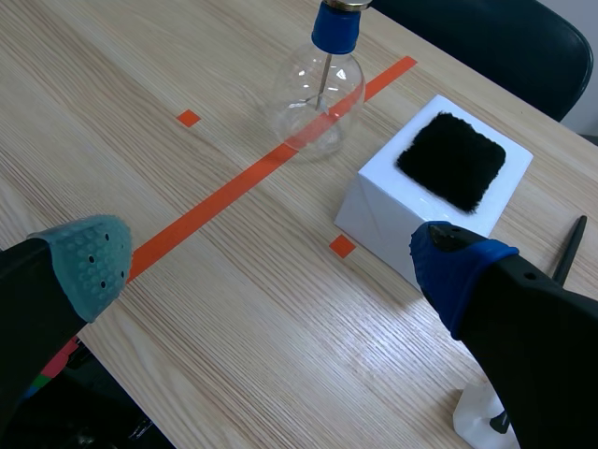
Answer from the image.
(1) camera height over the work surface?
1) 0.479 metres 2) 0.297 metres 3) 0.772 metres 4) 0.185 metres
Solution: 2
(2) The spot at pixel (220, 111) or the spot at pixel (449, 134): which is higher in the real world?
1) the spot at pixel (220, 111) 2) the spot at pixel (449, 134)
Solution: 2
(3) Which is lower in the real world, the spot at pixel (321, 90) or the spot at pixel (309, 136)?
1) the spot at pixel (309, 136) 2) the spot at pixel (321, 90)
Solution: 1
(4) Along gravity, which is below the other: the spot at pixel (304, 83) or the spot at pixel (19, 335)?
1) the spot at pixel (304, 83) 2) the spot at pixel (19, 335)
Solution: 1
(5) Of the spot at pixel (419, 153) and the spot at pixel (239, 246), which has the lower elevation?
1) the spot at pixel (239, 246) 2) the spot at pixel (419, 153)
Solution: 1
